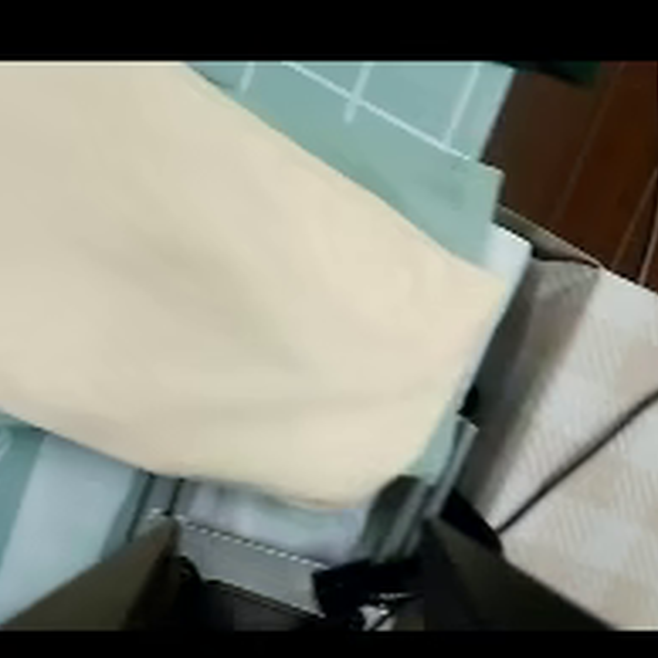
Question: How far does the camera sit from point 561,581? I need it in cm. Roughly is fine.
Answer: 68

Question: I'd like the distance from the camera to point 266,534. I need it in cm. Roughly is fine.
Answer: 46

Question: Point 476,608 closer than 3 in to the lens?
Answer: No.

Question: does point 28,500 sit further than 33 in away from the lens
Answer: No.

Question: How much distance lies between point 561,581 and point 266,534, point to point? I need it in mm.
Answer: 347

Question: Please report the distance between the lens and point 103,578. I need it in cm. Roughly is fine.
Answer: 15

